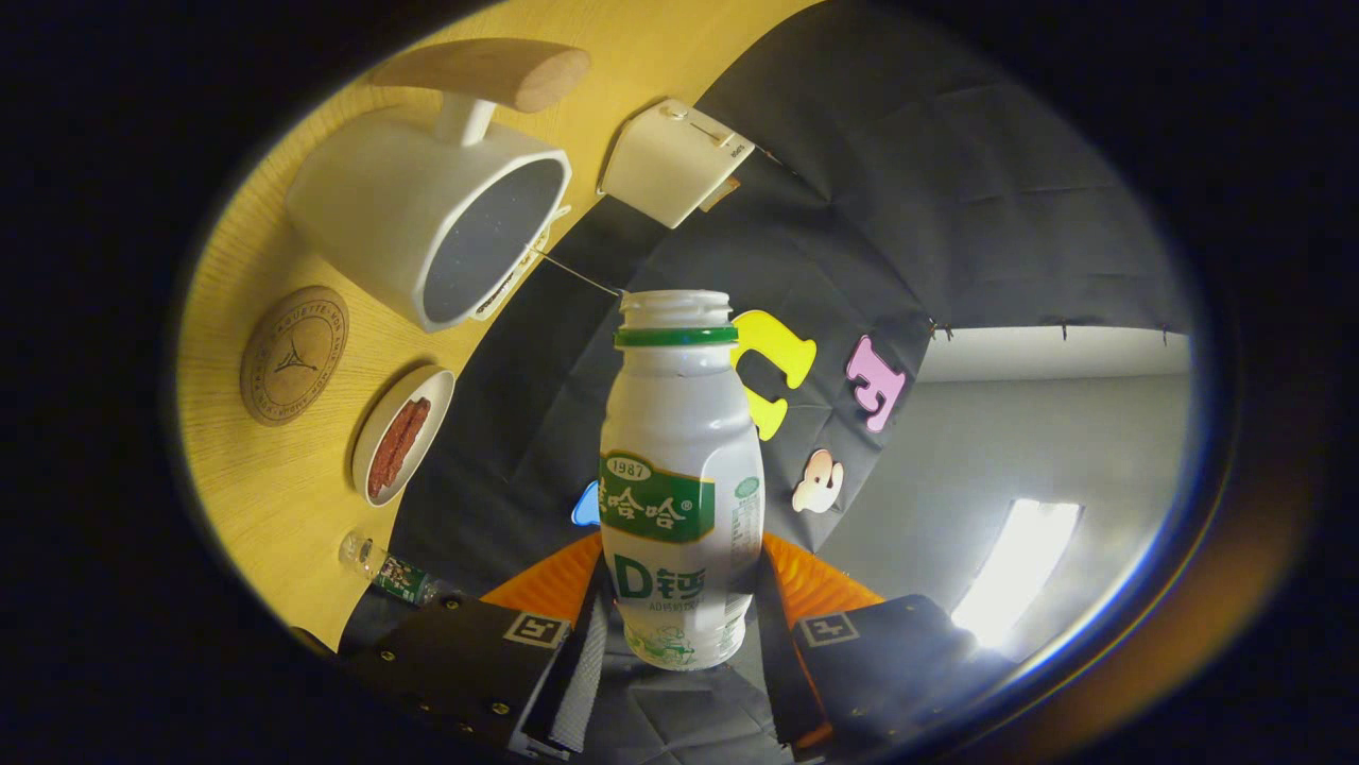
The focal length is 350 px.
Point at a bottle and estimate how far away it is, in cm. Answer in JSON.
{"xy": [682, 465], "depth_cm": 9.1}
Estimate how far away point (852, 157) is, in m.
0.70
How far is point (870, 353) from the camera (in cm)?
123.8
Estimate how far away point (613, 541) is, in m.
0.10
